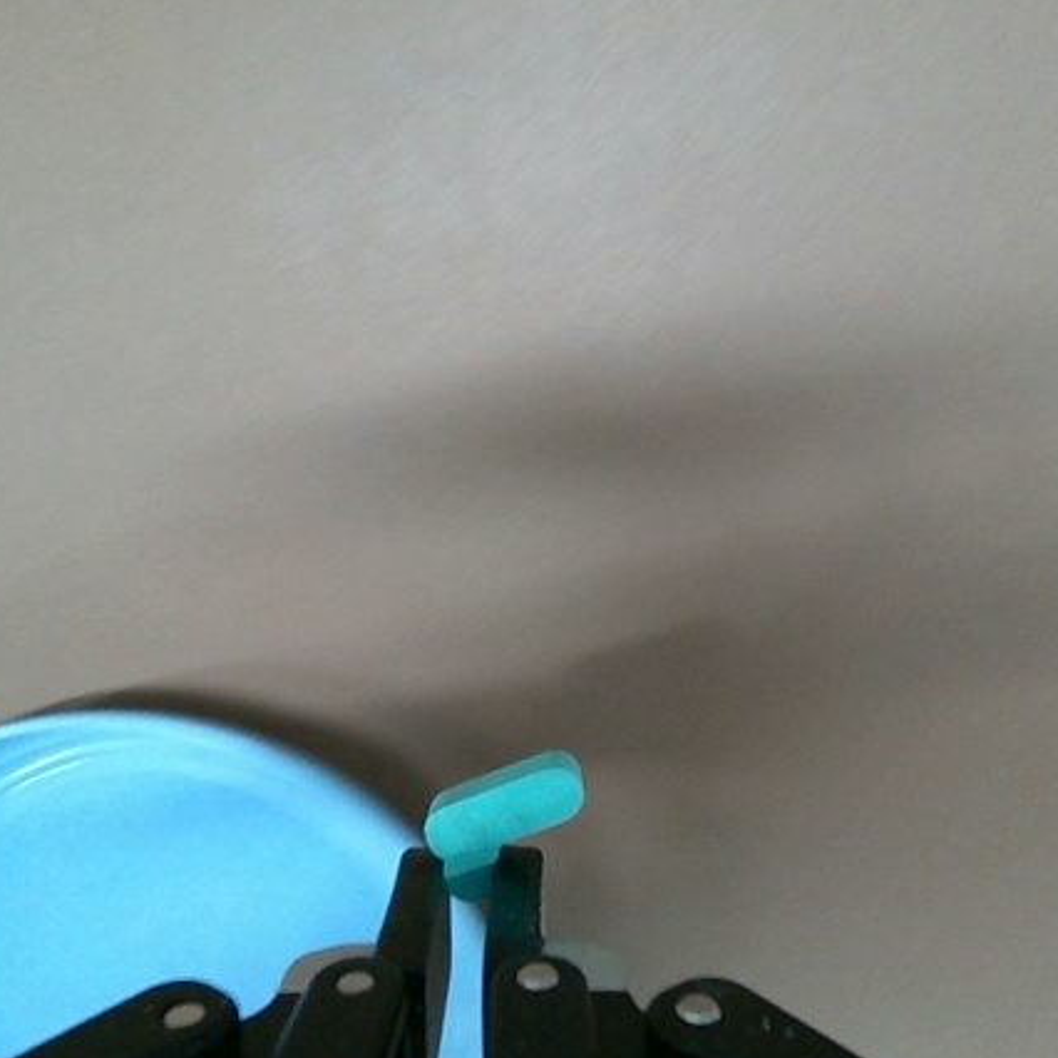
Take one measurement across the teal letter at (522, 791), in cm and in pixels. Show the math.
Real size ≈ 2.6 cm
Endpoints: (441, 861), (568, 753)
Size in pixels = sqrt((568 - 441)^2 + (861 - 753)^2) = 167 px
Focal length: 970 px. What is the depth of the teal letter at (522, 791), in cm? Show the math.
Depth = focal length * real size / size in pixels = 970 * 2.6 / 167 = 15.1 cm
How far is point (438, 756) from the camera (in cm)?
25.6
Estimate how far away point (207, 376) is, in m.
0.236
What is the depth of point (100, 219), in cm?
22.8
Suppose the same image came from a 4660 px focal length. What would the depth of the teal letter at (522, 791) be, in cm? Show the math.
Depth = focal length * real size / size in pixels = 4660 * 2.6 / 167 = 72.6 cm
